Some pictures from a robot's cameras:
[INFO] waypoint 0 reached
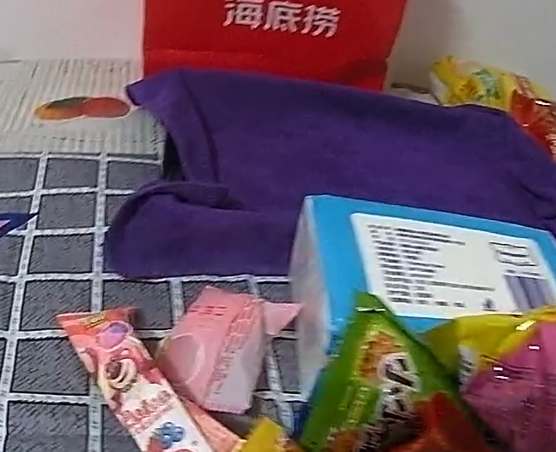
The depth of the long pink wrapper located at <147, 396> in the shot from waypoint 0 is 7.6 inches.
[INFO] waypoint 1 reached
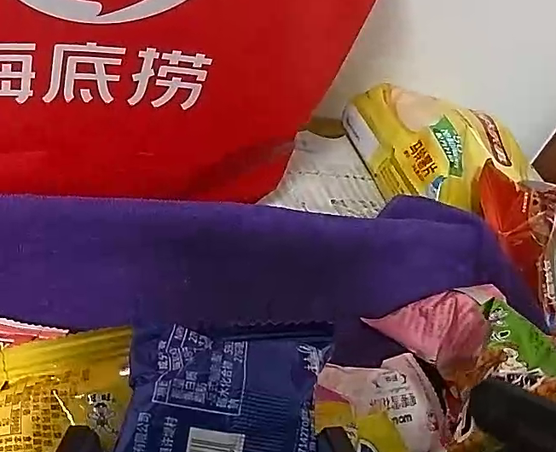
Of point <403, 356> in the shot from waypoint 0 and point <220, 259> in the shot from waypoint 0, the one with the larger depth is point <220, 259> in the shot from waypoint 0.
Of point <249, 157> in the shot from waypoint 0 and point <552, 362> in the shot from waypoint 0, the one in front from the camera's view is point <552, 362> in the shot from waypoint 0.
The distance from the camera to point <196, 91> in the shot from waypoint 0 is 16.5 inches.
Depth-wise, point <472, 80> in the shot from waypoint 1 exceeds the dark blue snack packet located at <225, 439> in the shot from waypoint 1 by 13.7 inches.
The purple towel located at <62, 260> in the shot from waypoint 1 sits 7.9 inches from the camera.
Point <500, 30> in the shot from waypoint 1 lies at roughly 16.5 inches from the camera.
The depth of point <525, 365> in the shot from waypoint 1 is 7.4 inches.
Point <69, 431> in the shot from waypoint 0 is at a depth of 7.7 inches.
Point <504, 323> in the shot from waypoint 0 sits 7.3 inches from the camera.
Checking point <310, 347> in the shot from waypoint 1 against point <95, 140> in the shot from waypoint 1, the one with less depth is point <310, 347> in the shot from waypoint 1.
